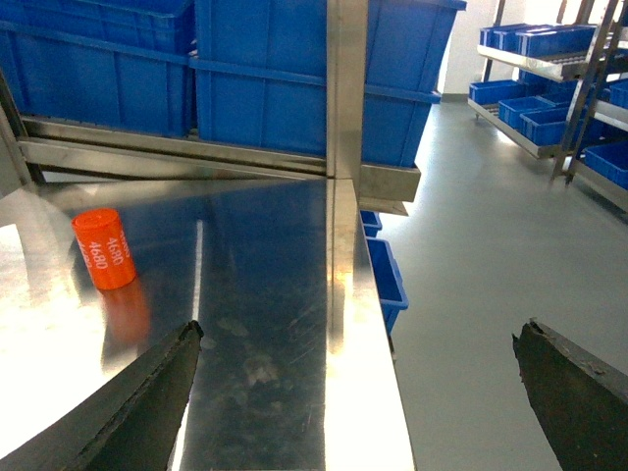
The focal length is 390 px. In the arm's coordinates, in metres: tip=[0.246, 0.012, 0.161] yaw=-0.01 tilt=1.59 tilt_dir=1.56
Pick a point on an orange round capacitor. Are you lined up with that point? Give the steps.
Orange round capacitor: pixel (99, 231)
Going straight down, the gripper lands: below the picture
Error right in the picture: about -0.249 m
Error up in the picture: about 0.293 m
Picture right, in the arm's axes = (cos(yaw), sin(yaw)) = (cos(-0.01), sin(-0.01)) = (1.000, -0.010)
Picture up, in the arm's axes = (-sin(yaw), cos(yaw)) = (0.010, 1.000)
Move = error right * picture right + error up * picture up = -0.249 * (1.000, -0.010) + 0.293 * (0.010, 1.000) = (-0.246, 0.295) m
New position = tip + move = (0.246, 0.012) + (-0.246, 0.295) = (0.000, 0.307) m
Length of the move = sqrt((-0.246)^2 + 0.295^2) = 0.384 m
Lined up (within 0.02 m)? 0.384 >= 0.02, so no
